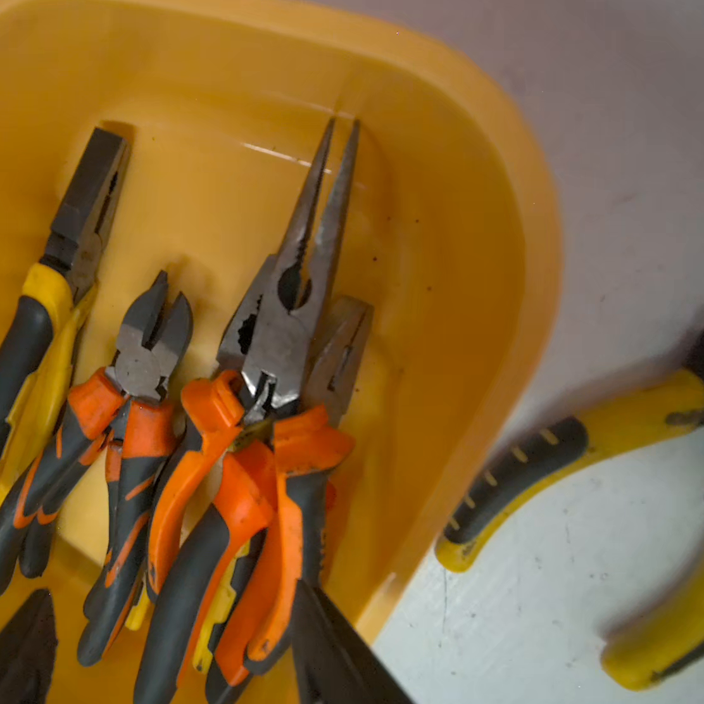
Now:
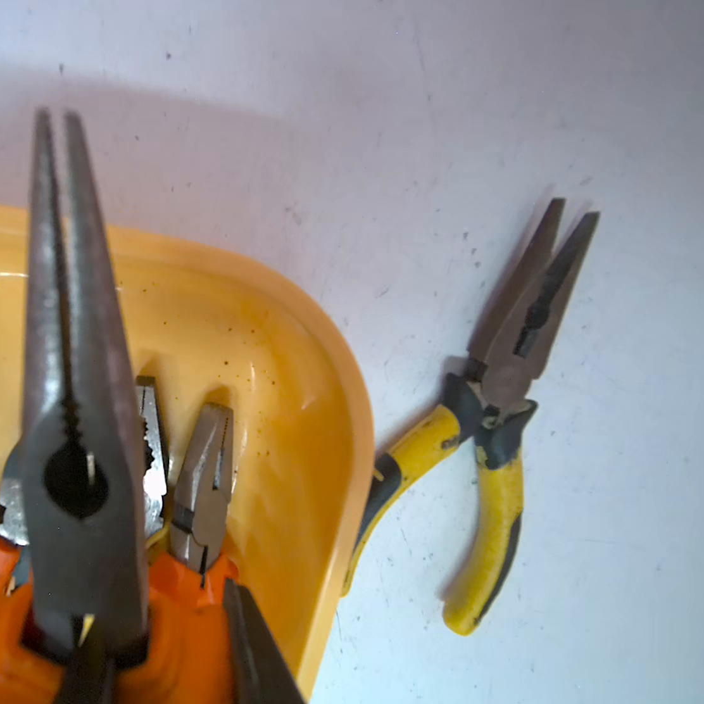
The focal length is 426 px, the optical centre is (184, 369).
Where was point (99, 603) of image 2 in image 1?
moved
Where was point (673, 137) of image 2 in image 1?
out of view
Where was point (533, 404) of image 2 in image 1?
out of view
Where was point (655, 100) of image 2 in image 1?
out of view
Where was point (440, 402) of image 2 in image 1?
[682, 366]
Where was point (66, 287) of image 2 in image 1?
moved
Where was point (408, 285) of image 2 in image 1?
[673, 190]
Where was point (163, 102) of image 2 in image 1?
out of view
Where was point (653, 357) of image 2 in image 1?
out of view
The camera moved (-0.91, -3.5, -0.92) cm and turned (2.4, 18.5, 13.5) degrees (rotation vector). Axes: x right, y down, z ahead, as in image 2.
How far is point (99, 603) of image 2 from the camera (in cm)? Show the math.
Same point in image 1: it moved, so can't triangulate
Estimated depth ≈ 7.5 cm
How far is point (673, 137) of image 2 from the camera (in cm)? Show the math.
Same point in image 1: out of view, so can't triangulate
Estimated depth ≈ 14.9 cm
